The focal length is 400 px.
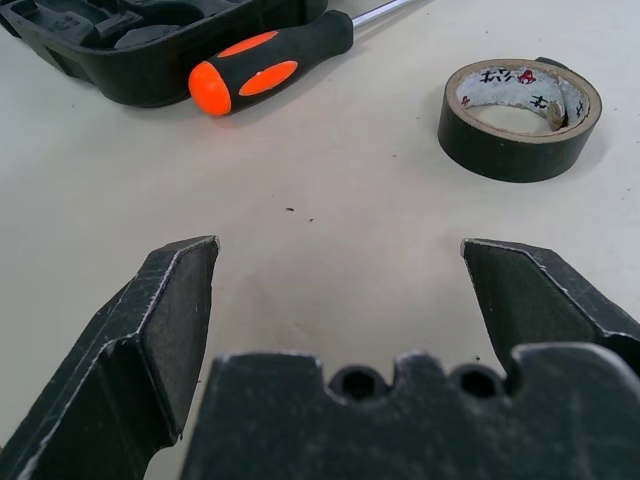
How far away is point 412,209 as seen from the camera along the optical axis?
145 mm

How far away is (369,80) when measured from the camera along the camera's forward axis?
19.8 cm

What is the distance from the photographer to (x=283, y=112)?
18.8 centimetres

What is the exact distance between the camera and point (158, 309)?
6.4 cm

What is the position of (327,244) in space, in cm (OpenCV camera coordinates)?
(0.4, 0.2, 13.6)

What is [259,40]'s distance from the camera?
0.173m

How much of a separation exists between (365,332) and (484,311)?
0.034m

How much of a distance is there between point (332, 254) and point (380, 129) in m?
0.072

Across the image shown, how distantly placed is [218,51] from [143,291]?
0.153 meters

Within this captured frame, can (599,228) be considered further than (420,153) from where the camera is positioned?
No

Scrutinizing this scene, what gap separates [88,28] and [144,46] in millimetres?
49

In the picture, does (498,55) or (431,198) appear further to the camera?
(498,55)

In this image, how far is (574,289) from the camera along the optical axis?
6.6 centimetres

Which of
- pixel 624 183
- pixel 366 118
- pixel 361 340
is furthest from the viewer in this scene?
pixel 366 118

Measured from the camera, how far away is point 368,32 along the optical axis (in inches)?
8.86

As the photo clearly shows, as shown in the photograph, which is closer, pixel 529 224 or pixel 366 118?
pixel 529 224

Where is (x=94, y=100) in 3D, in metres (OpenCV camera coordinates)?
(-0.119, -0.074, 0.210)

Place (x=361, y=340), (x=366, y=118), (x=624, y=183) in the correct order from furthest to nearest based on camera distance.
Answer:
(x=366, y=118), (x=624, y=183), (x=361, y=340)

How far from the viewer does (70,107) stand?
20.8 cm

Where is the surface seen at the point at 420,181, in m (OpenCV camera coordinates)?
(0.041, -0.022, 0.154)

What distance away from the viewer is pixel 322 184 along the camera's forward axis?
15.6 centimetres

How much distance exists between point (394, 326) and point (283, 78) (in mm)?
125

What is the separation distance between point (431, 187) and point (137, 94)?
5.42 inches
